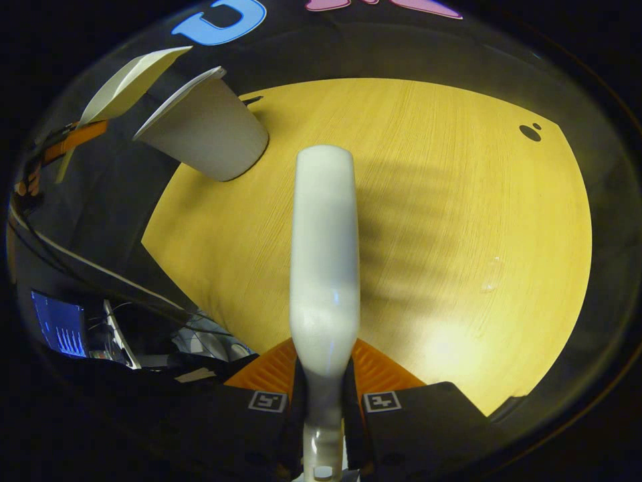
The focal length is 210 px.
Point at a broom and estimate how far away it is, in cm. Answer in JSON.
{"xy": [324, 268], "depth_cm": 9.8}
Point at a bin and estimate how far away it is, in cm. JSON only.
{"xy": [206, 134], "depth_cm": 27.2}
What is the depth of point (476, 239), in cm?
21.7
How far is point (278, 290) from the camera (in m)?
0.306
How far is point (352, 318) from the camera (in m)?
0.095
